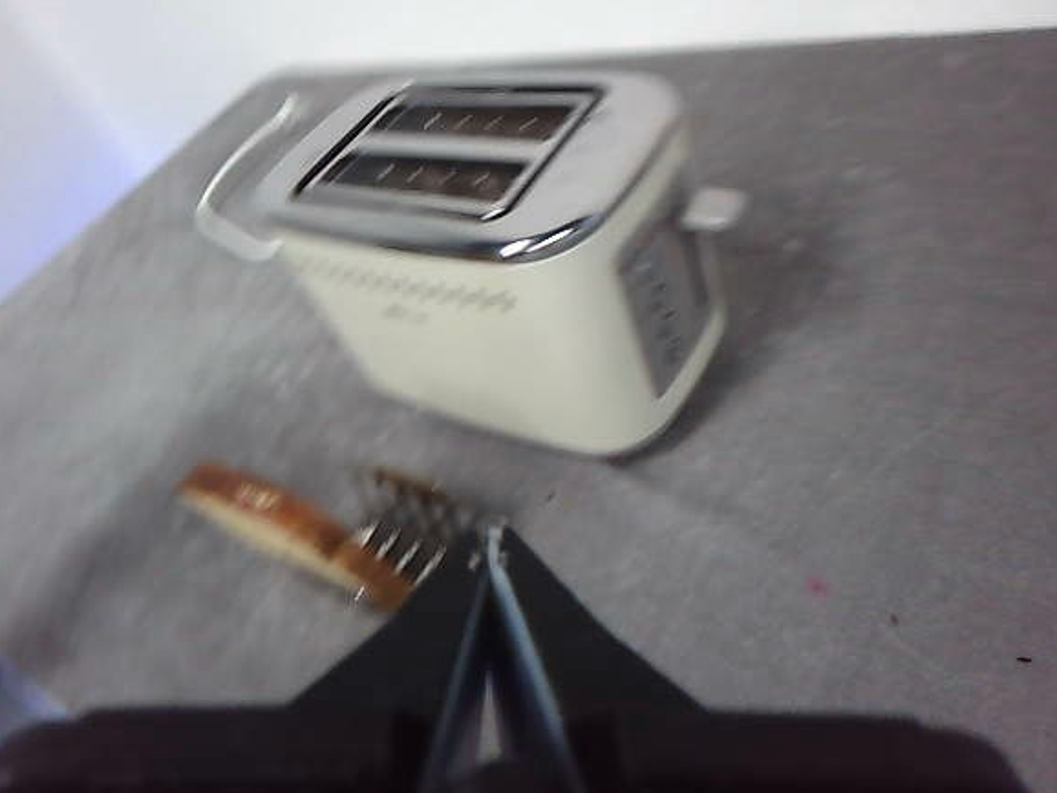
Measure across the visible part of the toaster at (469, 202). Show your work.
Physical span ≈ 21.4 cm
Endpoints: (440, 412), (488, 74)
Span in the image = √((488 − 440)² + (412 − 74)²) = 341 px
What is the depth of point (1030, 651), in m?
0.362
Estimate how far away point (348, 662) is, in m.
0.088
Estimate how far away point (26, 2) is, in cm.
136.9
